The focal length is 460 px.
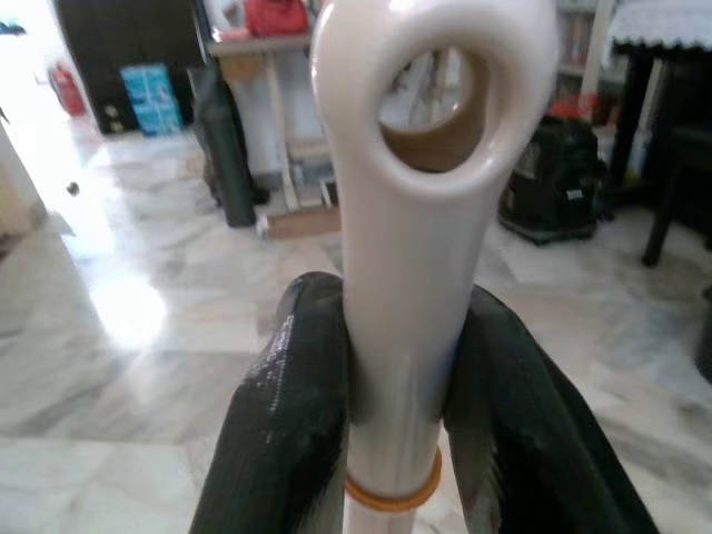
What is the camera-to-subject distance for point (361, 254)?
6.5cm

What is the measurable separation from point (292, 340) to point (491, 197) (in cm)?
3.5

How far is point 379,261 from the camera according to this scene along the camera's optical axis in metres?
0.06

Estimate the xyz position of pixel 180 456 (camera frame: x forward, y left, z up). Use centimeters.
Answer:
(94.1, 37.4, -40.3)

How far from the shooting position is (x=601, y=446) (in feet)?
0.20

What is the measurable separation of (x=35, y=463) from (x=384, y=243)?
120.4cm

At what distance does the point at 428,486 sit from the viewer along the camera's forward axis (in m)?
0.10

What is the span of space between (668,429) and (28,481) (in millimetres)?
1304

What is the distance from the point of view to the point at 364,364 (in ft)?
0.25

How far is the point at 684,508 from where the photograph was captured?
0.80 metres

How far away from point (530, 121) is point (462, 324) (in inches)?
1.29

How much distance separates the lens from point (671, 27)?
1261 mm

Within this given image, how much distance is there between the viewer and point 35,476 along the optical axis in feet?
3.04

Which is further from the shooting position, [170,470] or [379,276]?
[170,470]

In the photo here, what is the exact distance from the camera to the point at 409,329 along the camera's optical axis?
68 millimetres

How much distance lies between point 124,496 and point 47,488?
16.8cm

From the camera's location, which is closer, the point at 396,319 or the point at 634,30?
the point at 396,319

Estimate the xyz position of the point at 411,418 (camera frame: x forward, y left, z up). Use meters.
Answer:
(0.082, -0.009, -0.028)

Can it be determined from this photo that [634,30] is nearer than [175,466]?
No

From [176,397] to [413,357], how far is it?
1140 mm

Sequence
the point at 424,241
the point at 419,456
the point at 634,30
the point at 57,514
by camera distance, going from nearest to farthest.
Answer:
the point at 424,241 < the point at 419,456 < the point at 57,514 < the point at 634,30

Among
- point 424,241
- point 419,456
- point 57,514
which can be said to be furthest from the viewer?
point 57,514

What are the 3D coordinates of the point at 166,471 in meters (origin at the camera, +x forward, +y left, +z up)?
(0.917, 0.395, -0.423)
